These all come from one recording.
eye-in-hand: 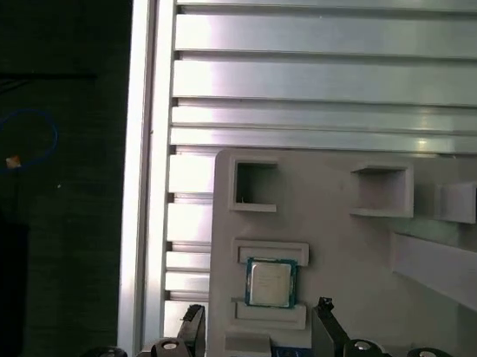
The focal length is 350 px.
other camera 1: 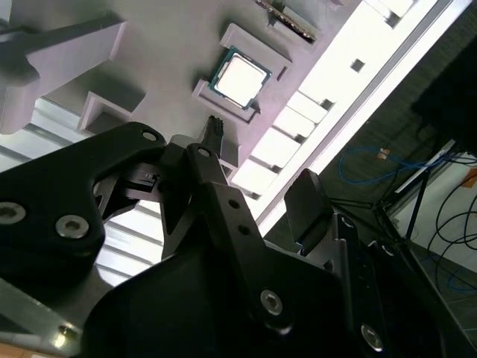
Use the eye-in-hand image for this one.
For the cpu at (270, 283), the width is 38 mm.
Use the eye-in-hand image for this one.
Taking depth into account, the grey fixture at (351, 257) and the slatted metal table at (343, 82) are 143 mm apart.
